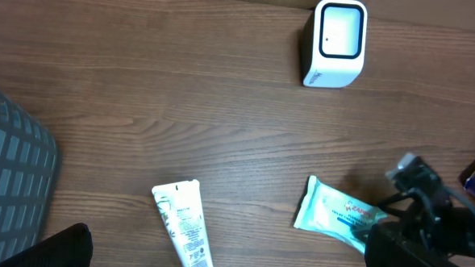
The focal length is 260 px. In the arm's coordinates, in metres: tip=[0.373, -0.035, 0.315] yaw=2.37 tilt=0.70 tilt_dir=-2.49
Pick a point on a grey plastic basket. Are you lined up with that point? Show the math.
Grey plastic basket: pixel (12, 156)
Where the gripper would land if lowered vertically: (198, 216)
Error right in the picture: about -0.196 m
Error up in the picture: about 0.060 m
Picture right, in the arm's axes = (cos(yaw), sin(yaw)) = (cos(2.37), sin(2.37)) = (-0.717, 0.697)
Picture up, in the arm's axes = (-sin(yaw), cos(yaw)) = (-0.697, -0.717)
Move = error right * picture right + error up * picture up = -0.196 * (-0.717, 0.697) + 0.060 * (-0.697, -0.717) = (0.099, -0.180) m
Target = tip + move = (0.373, -0.035) + (0.099, -0.180) = (0.472, -0.215) m
Length of the move = sqrt(0.099^2 + (-0.180)^2) = 0.205 m
Lined up (within 0.02 m)? 0.205 >= 0.02, so no
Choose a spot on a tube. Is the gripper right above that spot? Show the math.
Tube: pixel (176, 196)
Where the gripper would land if lowered vertically: (198, 216)
Error right in the picture: about -0.034 m
Error up in the picture: about 0.029 m
Picture right, in the arm's axes = (cos(yaw), sin(yaw)) = (cos(2.37), sin(2.37)) = (-0.717, 0.697)
Picture up, in the arm's axes = (-sin(yaw), cos(yaw)) = (-0.697, -0.717)
Move = error right * picture right + error up * picture up = -0.034 * (-0.717, 0.697) + 0.029 * (-0.697, -0.717) = (0.004, -0.044) m
Target = tip + move = (0.373, -0.035) + (0.004, -0.044) = (0.377, -0.079) m
Length of the move = sqrt(0.004^2 + (-0.044)^2) = 0.044 m
Lined up (within 0.02 m)? 0.044 >= 0.02, so no
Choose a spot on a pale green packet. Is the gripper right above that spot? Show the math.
Pale green packet: pixel (335, 214)
Where the gripper would land if lowered vertically: (198, 216)
Error right in the picture: about 0.217 m
Error up in the picture: about 0.003 m
Picture right, in the arm's axes = (cos(yaw), sin(yaw)) = (cos(2.37), sin(2.37)) = (-0.717, 0.697)
Picture up, in the arm's axes = (-sin(yaw), cos(yaw)) = (-0.697, -0.717)
Move = error right * picture right + error up * picture up = 0.217 * (-0.717, 0.697) + 0.003 * (-0.697, -0.717) = (-0.158, 0.149) m
Target = tip + move = (0.373, -0.035) + (-0.158, 0.149) = (0.215, 0.114) m
Length of the move = sqrt((-0.158)^2 + 0.149^2) = 0.217 m
Lined up (within 0.02 m)? 0.217 >= 0.02, so no
